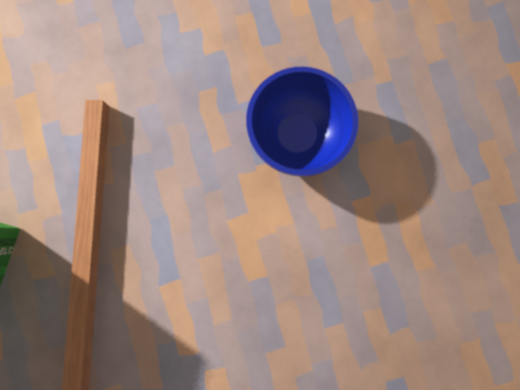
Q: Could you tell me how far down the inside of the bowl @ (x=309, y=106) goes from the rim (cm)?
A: 3
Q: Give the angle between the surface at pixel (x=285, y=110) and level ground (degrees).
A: 36
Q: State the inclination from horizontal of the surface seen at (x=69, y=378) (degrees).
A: 0
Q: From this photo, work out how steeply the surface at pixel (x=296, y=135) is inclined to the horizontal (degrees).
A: 0
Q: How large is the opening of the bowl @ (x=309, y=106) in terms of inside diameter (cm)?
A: 7
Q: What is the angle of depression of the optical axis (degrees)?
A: 84
